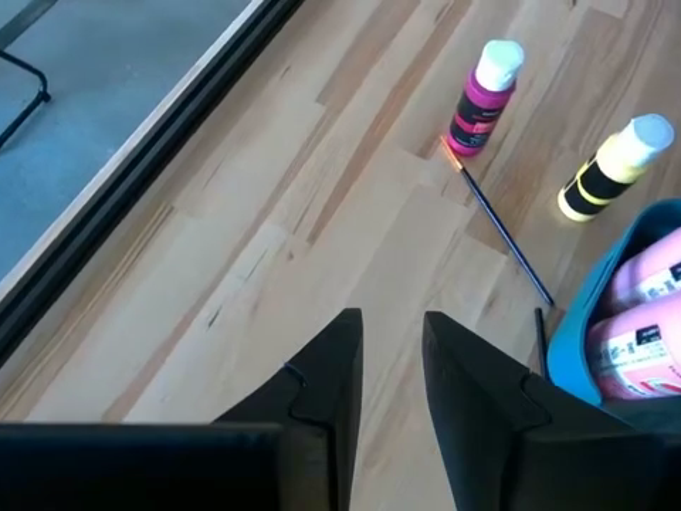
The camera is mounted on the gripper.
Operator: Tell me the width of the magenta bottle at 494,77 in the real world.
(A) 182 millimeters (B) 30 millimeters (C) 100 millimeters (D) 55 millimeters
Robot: B
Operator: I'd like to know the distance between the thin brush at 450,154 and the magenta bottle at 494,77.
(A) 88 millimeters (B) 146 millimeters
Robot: A
